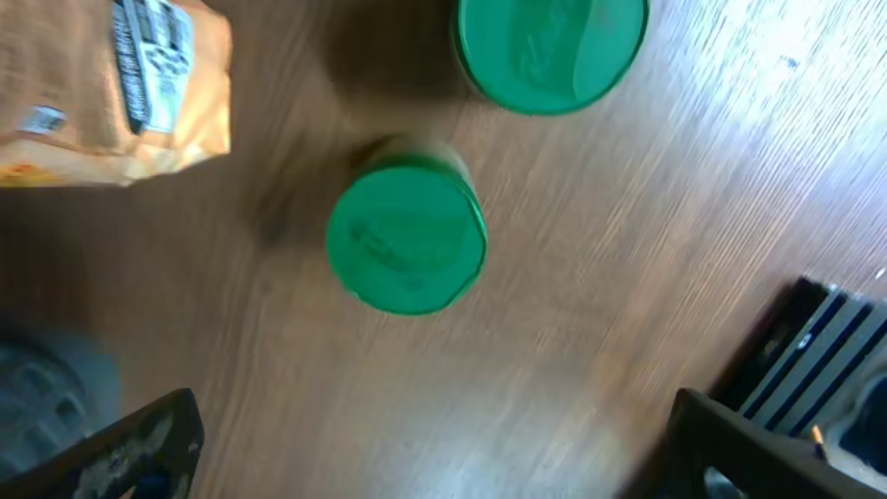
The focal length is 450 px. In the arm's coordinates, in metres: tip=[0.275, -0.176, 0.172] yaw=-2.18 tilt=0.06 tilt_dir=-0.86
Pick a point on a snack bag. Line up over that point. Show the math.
Snack bag: at (119, 83)
Where the gripper would land: (437, 248)
Error right in the image ≈ -0.117 m
Error up in the image ≈ 0.063 m
Image right, in the arm's axes = (cos(yaw), sin(yaw)) = (cos(-2.18), sin(-2.18)) = (-0.572, -0.820)
Image up, in the arm's axes = (-sin(yaw), cos(yaw)) = (0.820, -0.572)
Move = error right * image right + error up * image up = -0.117 * (-0.572, -0.820) + 0.063 * (0.820, -0.572) = (0.119, 0.060) m
Target = tip + move = (0.275, -0.176) + (0.119, 0.060) = (0.394, -0.116) m
Distance to move = sqrt(0.119^2 + 0.060^2) = 0.133 m
Already lined up (within 0.02 m)? 0.133 >= 0.02, so no
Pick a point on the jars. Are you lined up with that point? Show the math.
Jars: at (406, 239)
Where the gripper would land: (437, 248)
Error right in the image ≈ -0.012 m
Error up in the image ≈ 0.004 m
Image right, in the arm's axes = (cos(yaw), sin(yaw)) = (cos(-2.18), sin(-2.18)) = (-0.572, -0.820)
Image up, in the arm's axes = (-sin(yaw), cos(yaw)) = (0.820, -0.572)
Move = error right * image right + error up * image up = -0.012 * (-0.572, -0.820) + 0.004 * (0.820, -0.572) = (0.010, 0.008) m
Target = tip + move = (0.275, -0.176) + (0.010, 0.008) = (0.285, -0.168) m
Distance to move = sqrt(0.010^2 + 0.008^2) = 0.013 m
Lined up (within 0.02 m)? 0.013 < 0.02, so yes
